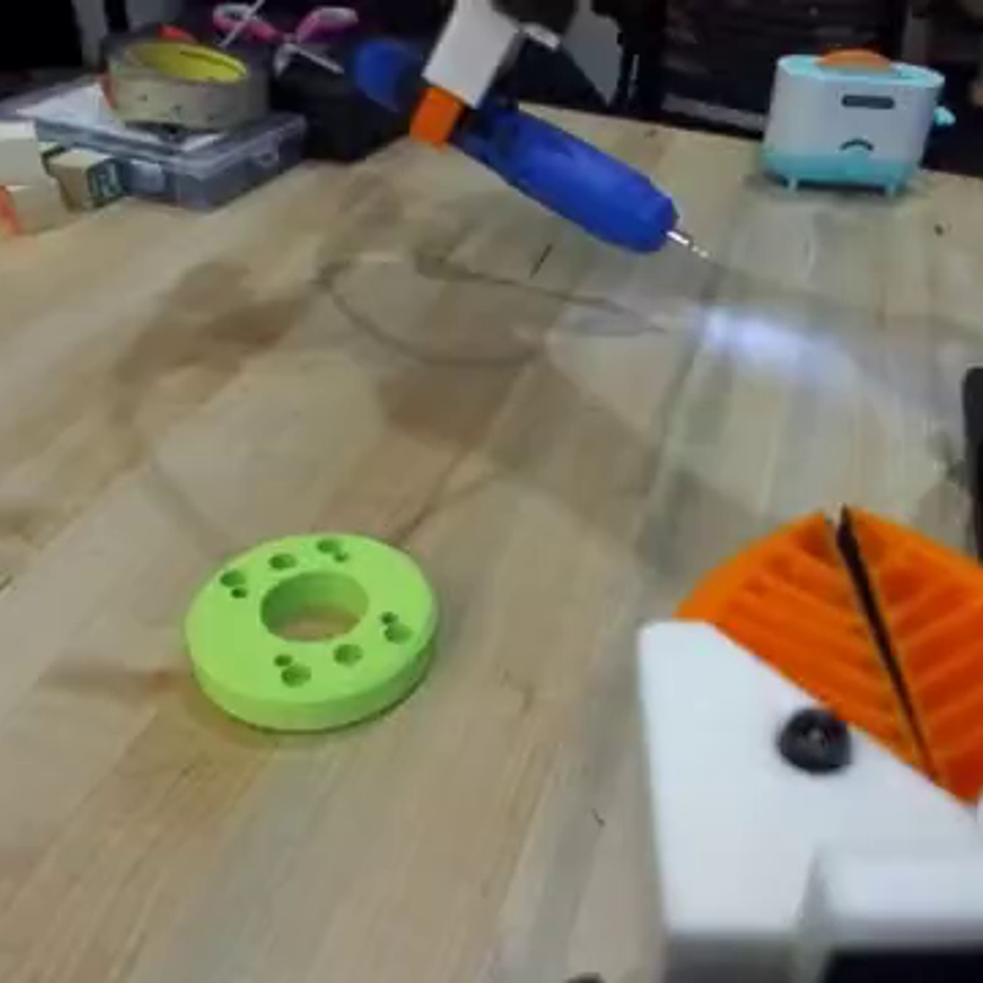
[request] How much is the width of the bright green disc at (312, 615)? Measure in inches.
[reply] 3.4 inches.
[request] Estimate the distance between the camera and the bright green disc at (312, 615). Measure in inches.
[reply] 15.0 inches.
